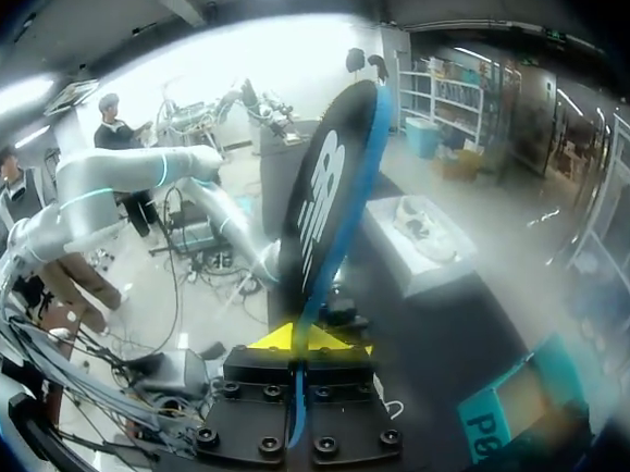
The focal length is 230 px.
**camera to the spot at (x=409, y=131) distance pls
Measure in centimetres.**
Depth: 343.3 centimetres.

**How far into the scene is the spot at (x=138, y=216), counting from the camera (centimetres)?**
About 197.0 centimetres.

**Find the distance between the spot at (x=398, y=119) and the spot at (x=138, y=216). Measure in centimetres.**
About 517.5 centimetres.

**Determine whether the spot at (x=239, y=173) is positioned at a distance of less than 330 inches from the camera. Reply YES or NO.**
YES

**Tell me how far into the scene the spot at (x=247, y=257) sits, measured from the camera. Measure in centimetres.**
The depth is 61.0 centimetres.

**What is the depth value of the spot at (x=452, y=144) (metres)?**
That's 3.101 metres.

